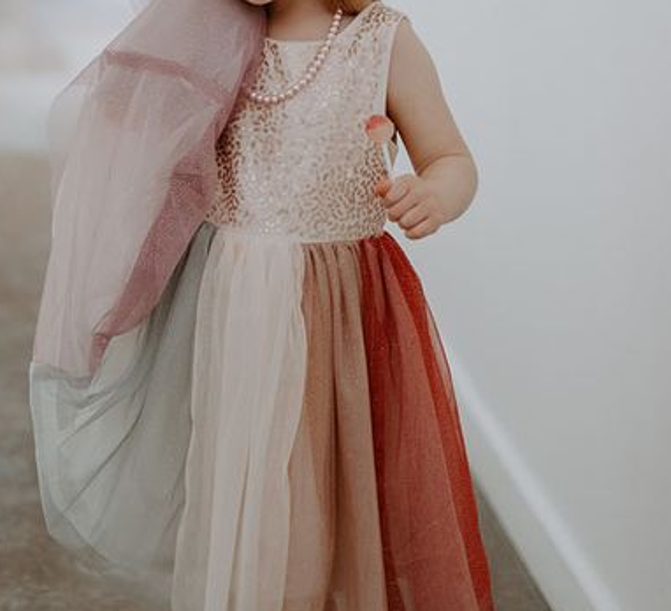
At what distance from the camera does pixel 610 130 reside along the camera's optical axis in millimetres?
2193

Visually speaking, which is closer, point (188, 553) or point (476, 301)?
point (188, 553)

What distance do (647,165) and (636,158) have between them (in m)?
0.04

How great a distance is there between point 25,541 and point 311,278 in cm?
111

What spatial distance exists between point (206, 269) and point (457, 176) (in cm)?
25

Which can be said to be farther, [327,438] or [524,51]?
[524,51]

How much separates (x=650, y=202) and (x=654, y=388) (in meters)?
0.20

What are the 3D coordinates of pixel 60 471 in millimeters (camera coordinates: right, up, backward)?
(-275, -166, -1816)

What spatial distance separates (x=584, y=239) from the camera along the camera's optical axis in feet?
7.59

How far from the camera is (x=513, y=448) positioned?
108 inches

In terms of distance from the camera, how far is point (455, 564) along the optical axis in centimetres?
174

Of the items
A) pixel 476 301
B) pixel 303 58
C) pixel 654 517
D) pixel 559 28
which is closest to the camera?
pixel 303 58

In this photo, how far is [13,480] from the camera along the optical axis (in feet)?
9.54

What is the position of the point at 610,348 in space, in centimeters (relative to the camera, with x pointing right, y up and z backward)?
(33, -5, -221)

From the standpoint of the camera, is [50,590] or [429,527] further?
[50,590]

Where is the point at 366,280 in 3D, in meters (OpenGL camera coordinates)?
(0.03, 0.02, -1.73)

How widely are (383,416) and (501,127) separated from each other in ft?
3.67

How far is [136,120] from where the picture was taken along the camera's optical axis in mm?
1694

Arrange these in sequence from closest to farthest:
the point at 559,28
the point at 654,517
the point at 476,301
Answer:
the point at 654,517, the point at 559,28, the point at 476,301

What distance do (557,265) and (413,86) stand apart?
0.79m

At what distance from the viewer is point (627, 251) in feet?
6.96

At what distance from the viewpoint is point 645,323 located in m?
2.06

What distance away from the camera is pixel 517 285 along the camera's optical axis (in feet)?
8.87
